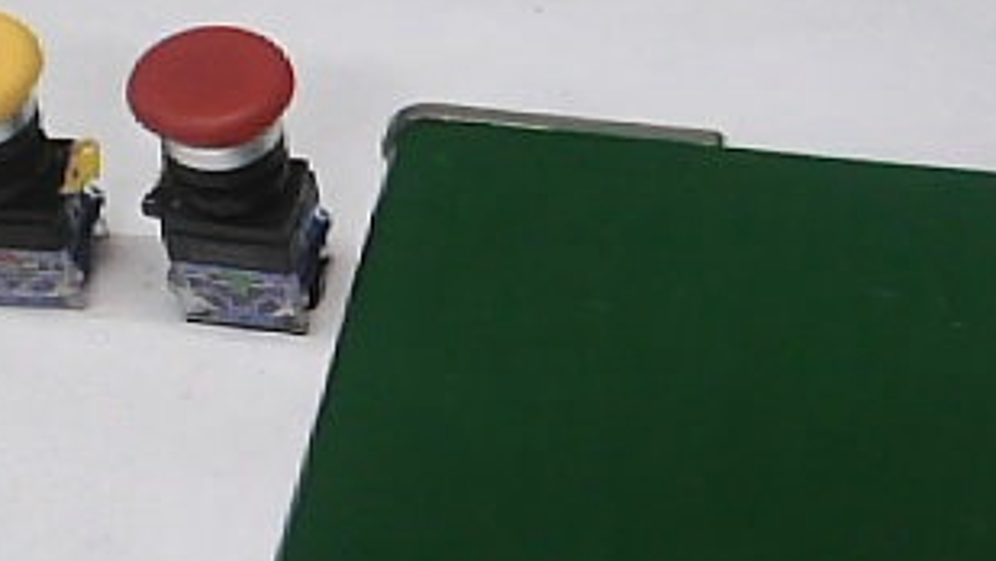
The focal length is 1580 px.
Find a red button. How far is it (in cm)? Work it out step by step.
Position in the image: (211, 88)
Edges: (130, 87), (294, 87)
Span in the image = 294 - 130 = 164 px
Actual span ~ 3.7 cm
Distance = focal length * actual span / span in the image = 1580 * 3.7 / 164 = 35.6 cm
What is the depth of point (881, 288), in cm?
34.8
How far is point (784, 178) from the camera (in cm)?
36.7
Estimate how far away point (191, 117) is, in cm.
36.2
